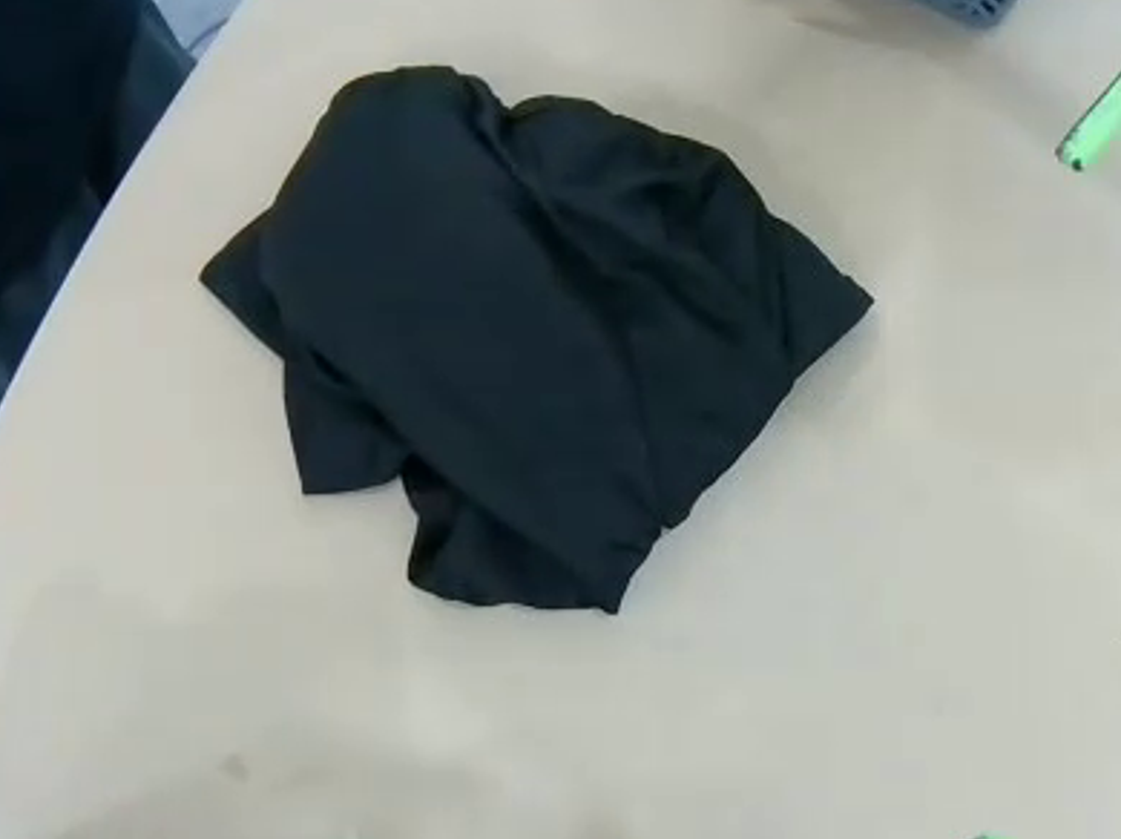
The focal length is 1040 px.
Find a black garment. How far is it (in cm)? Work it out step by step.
Pixel: (538, 308)
Edge pixels: (364, 487), (658, 134)
Size in the image = √((658 - 364)² + (487 - 134)²) = 459 px
Physical size ≈ 20.0 cm
Depth = focal length · physical size / size in the image = 1040 · 20.0 / 459 = 45.3 cm
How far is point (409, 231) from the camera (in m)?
0.415
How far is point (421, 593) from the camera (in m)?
0.448
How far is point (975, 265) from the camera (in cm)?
49.2
